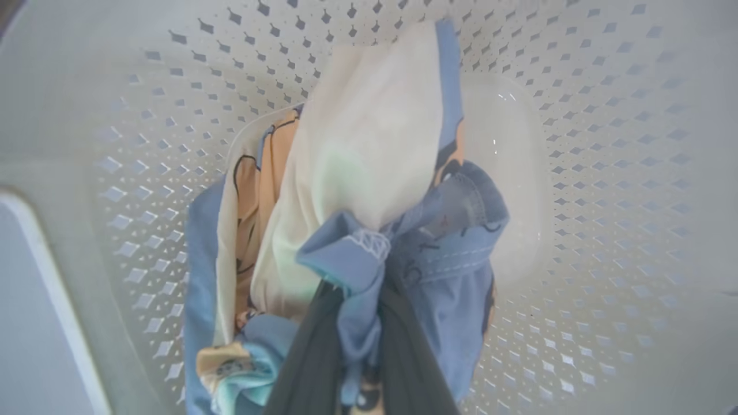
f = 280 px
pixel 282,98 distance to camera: 17.2 centimetres
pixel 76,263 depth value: 10.1 centimetres
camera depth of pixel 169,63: 11.0 centimetres
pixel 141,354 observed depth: 11.8 centimetres
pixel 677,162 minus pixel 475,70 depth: -6.4 centimetres
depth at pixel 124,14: 8.3 centimetres
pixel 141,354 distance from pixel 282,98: 15.0 centimetres
